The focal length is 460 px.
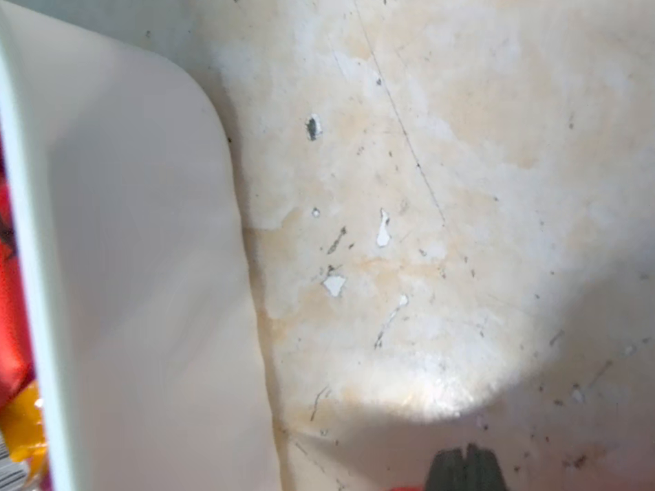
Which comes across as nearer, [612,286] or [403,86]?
[612,286]

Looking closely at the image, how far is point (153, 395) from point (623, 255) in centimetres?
11.6

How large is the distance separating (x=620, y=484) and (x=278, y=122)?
0.441 feet

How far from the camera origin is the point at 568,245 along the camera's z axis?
0.340 ft

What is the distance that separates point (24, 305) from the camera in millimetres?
114

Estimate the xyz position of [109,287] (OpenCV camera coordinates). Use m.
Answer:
(-0.046, 0.008, 0.119)

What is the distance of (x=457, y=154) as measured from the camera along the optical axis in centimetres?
11.8

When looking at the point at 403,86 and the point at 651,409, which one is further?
the point at 403,86

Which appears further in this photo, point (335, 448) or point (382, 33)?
point (335, 448)

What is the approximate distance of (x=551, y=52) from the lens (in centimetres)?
10.1

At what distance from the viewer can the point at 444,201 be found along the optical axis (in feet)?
0.399

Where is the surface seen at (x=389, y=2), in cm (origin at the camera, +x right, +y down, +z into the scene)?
(1.8, -6.3, 12.5)

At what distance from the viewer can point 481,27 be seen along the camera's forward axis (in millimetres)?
111

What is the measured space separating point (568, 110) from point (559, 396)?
67 millimetres

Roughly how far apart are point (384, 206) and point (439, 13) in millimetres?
51

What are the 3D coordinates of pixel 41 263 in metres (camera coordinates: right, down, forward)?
(-0.053, 0.003, 0.107)

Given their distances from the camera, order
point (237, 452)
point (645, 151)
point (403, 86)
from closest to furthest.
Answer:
point (645, 151)
point (403, 86)
point (237, 452)

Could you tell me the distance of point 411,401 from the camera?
0.440 ft

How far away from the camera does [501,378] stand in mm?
117

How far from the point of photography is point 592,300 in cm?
10.2

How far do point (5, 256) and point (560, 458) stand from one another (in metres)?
0.131

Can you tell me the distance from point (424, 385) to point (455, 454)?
0.136 ft

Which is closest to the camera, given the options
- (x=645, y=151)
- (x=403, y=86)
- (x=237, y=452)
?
(x=645, y=151)
